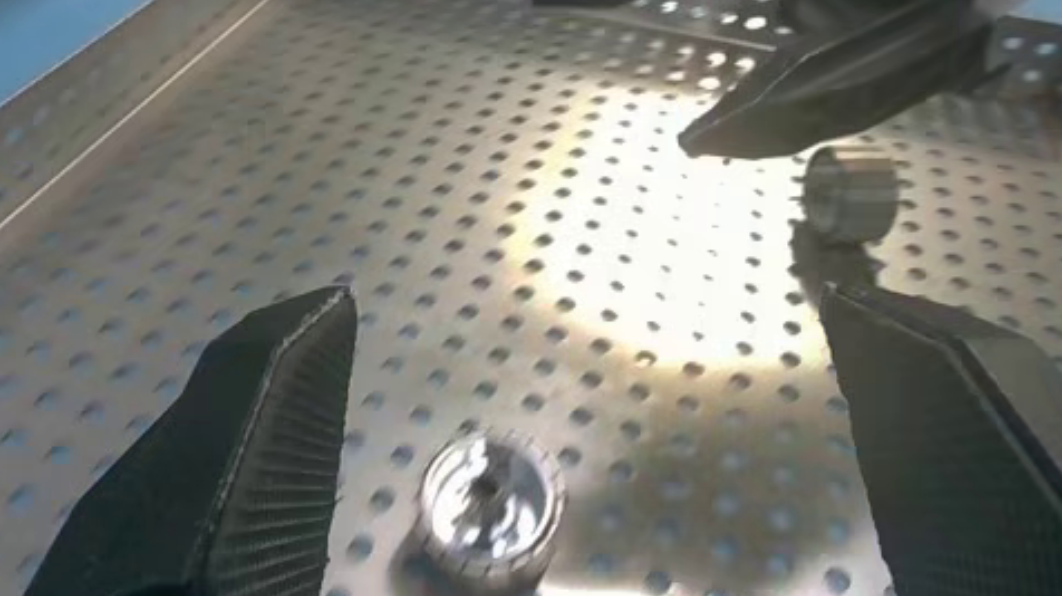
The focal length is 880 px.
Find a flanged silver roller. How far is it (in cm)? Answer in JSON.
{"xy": [489, 494], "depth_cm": 22.1}
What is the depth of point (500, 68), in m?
0.411
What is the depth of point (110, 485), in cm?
6.8
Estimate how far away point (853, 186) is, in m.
0.314
